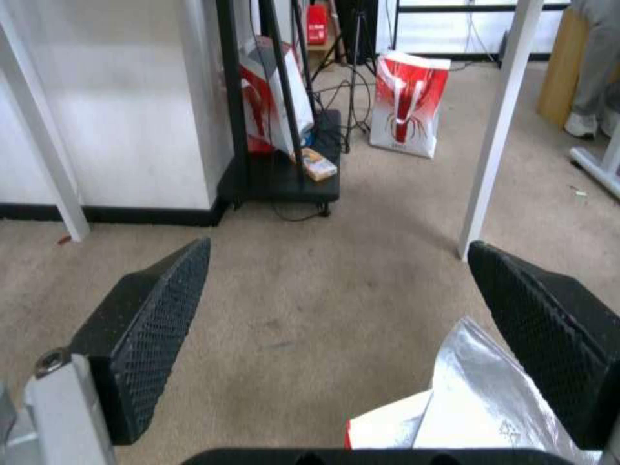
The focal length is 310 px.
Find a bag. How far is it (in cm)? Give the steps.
Pixel: (410, 81)
Endpoints: (375, 97), (437, 108)
Size in the image = √((437 - 375)² + (108 - 97)²) = 63 px
Physical size ≈ 26.1 cm
Depth = focal length × physical size / size in the image = 310 × 26.1 / 63 = 128.4 cm
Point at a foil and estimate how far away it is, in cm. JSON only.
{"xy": [485, 404], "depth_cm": 34.9}
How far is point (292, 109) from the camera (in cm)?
99.1
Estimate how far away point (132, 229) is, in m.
1.047
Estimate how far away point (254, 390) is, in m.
0.654
